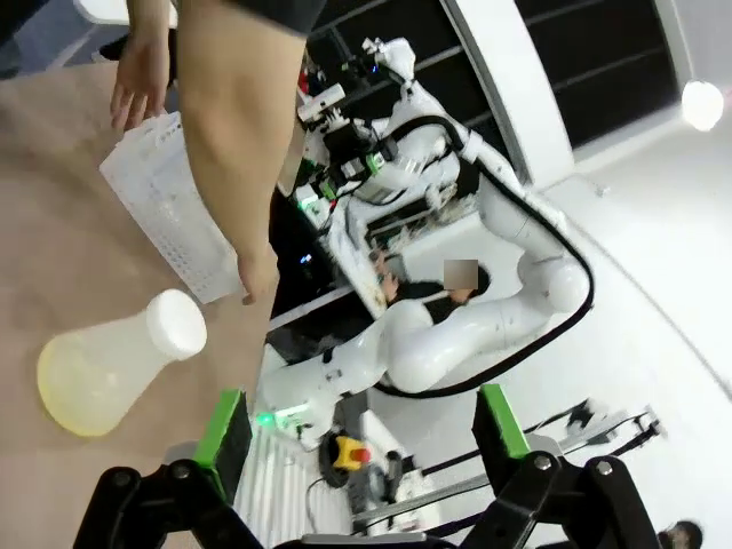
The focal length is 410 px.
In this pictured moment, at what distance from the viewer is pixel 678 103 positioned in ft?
13.853

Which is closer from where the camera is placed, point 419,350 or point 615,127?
point 419,350

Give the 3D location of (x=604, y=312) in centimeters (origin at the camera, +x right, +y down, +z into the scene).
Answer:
(189.9, 24.7, 289.0)

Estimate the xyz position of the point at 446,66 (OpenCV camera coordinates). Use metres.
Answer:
(0.920, -2.396, 4.137)

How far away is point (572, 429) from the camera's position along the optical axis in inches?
44.83

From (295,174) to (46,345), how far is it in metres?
1.716

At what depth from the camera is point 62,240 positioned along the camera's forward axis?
0.383 meters

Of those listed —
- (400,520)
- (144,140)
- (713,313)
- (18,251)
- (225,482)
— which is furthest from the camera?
(713,313)

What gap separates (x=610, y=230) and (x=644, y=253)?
501mm

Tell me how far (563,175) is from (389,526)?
15.608ft

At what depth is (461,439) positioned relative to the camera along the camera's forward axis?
2783 millimetres

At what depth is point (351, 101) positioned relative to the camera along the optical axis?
14.176 feet

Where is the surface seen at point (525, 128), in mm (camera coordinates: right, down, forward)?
(1832, -1736, 4242)

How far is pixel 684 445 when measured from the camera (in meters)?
1.810

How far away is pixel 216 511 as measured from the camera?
3.18 inches

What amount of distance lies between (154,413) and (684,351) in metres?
3.097

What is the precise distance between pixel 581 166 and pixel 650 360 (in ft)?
9.640

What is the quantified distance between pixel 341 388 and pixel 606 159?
16.173ft

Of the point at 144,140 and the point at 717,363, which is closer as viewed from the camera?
the point at 144,140

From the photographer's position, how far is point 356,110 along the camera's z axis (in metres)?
4.391

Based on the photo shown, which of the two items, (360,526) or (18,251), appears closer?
(18,251)

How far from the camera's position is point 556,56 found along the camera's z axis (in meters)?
3.875

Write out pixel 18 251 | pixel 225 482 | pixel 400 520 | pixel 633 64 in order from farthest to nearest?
pixel 633 64
pixel 400 520
pixel 18 251
pixel 225 482
